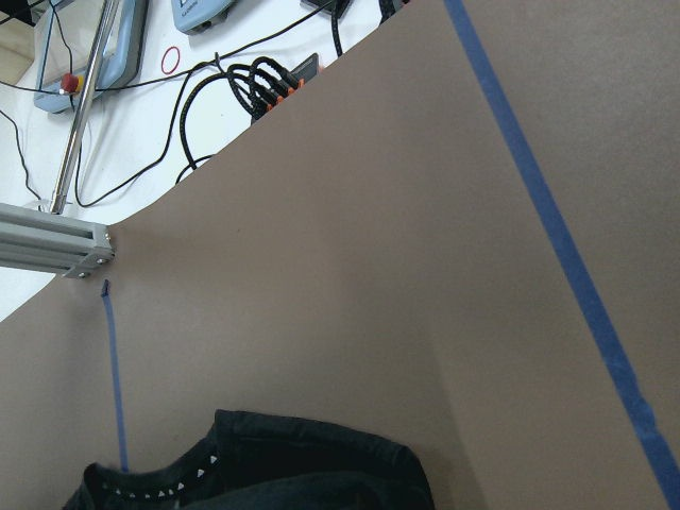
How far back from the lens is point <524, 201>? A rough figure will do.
Depth: 26 cm.
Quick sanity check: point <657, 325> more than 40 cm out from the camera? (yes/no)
no
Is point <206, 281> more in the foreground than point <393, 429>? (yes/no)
no
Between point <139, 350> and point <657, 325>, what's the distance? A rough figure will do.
approx 40 cm
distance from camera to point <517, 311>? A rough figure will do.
It's roughly 26 cm from the lens.
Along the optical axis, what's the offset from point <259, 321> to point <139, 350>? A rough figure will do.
The gap is 8 cm.
